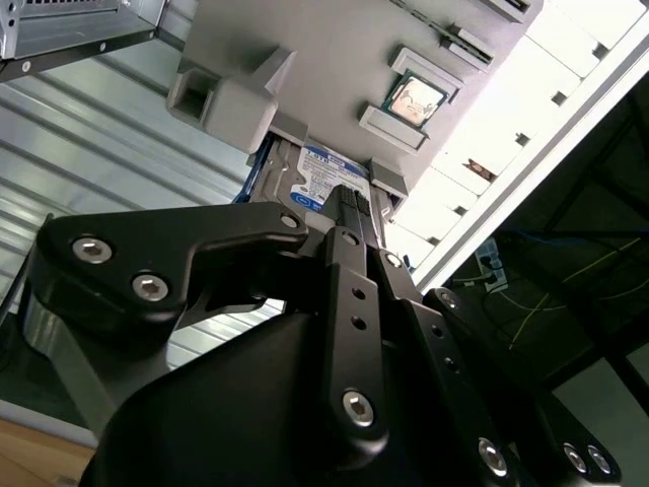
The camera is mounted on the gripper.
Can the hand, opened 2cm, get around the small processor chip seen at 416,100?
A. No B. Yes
A.

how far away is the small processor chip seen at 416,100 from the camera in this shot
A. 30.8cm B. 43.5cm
A.

